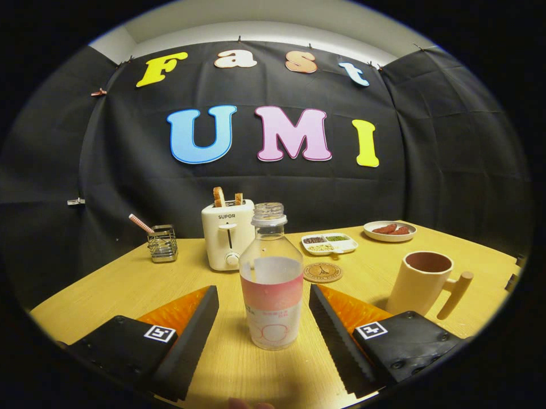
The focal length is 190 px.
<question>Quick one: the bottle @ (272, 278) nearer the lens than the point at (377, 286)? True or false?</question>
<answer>true</answer>
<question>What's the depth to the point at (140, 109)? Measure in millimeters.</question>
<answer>593 mm</answer>
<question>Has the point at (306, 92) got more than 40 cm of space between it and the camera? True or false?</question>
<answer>true</answer>
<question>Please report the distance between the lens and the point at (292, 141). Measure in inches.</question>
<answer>29.8 in</answer>
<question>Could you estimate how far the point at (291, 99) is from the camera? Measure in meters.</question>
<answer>0.754 m</answer>
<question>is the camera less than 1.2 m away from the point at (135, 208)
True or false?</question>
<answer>true</answer>
